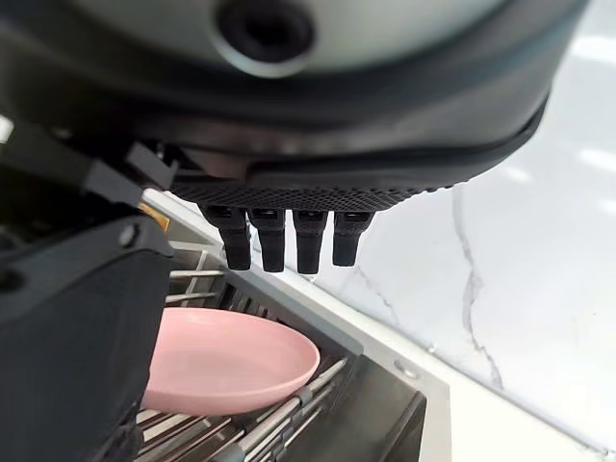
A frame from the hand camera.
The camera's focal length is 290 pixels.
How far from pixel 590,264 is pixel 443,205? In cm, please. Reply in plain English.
Roughly 17.9 centimetres in a straight line.
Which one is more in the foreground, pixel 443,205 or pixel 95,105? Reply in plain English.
Should be pixel 95,105.
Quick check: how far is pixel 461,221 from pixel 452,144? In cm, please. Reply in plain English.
Close to 40.1 centimetres.
